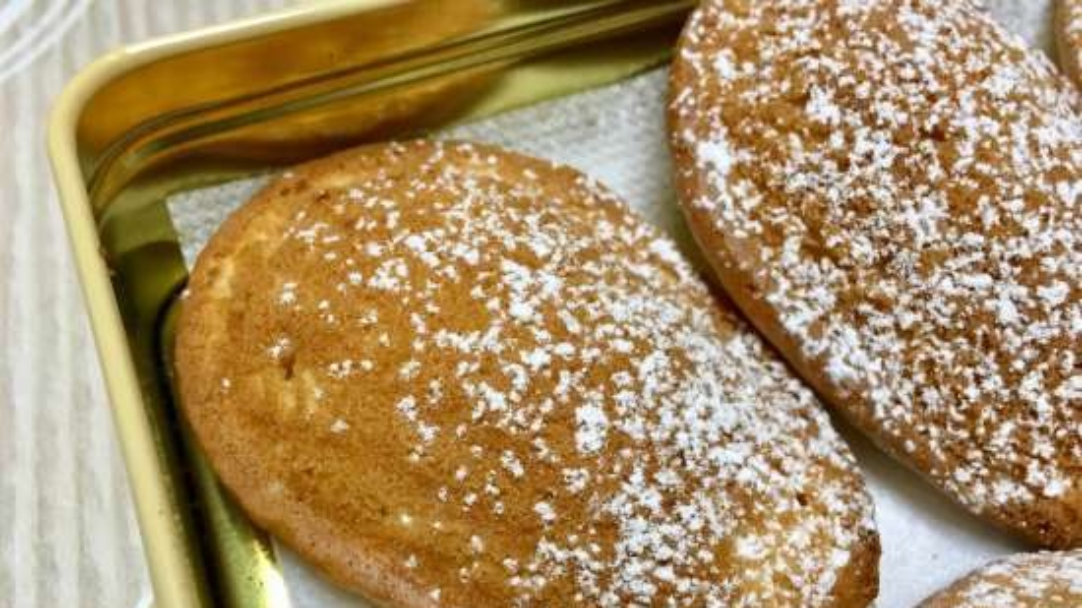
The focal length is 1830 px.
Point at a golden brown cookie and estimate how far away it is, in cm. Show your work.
Location: (508, 396)
Edges: (195, 278), (874, 538)
Apparent size = √((874 - 195)² + (538 - 278)²) = 727 px
Actual size ≈ 8.5 cm
Distance = focal length × actual size / apparent size = 1830 × 8.5 / 727 = 21.4 cm
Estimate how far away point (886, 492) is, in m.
0.23
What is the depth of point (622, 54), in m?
0.26
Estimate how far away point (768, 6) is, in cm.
23.8
